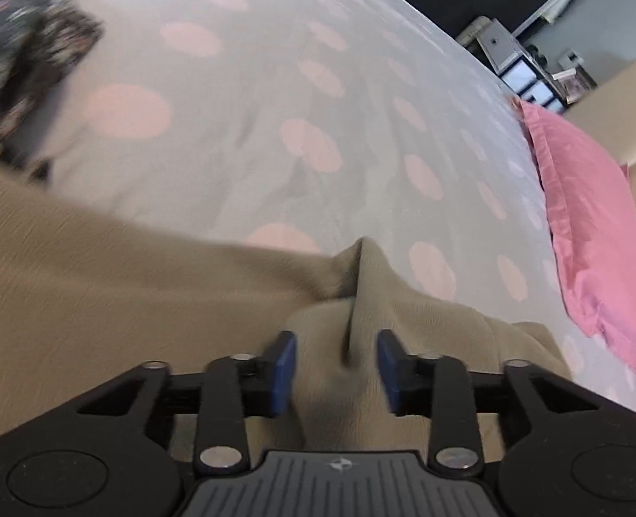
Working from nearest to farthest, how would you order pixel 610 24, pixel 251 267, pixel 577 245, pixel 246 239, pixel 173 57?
pixel 251 267 → pixel 246 239 → pixel 173 57 → pixel 577 245 → pixel 610 24

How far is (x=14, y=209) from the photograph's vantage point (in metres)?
0.120

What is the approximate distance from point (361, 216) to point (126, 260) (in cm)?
24.5

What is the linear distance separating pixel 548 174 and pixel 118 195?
93.3 cm

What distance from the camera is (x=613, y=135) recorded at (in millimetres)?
1109

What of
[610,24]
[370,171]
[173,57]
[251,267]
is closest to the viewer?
[251,267]

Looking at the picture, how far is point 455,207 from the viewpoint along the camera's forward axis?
1.651 feet

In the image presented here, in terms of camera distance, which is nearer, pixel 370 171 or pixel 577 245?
pixel 370 171

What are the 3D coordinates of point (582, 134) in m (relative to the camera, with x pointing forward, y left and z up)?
(0.903, -0.727, 0.339)

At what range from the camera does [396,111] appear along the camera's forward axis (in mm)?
544

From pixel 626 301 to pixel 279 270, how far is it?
74.1cm

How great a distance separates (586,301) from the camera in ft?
2.013

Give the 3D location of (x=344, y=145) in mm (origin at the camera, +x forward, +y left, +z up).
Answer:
(419, -27, 121)

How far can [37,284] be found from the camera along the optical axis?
0.125 meters

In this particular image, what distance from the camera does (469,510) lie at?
0.048 m

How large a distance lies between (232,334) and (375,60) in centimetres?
57.1

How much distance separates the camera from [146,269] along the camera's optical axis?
176mm

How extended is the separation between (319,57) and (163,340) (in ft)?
1.483

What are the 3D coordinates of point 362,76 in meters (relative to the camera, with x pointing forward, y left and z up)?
(0.541, -0.062, 0.263)

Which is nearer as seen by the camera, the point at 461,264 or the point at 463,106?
the point at 461,264

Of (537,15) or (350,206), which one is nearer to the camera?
(350,206)

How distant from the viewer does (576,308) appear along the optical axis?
0.603 meters

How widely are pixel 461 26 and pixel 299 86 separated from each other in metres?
1.941
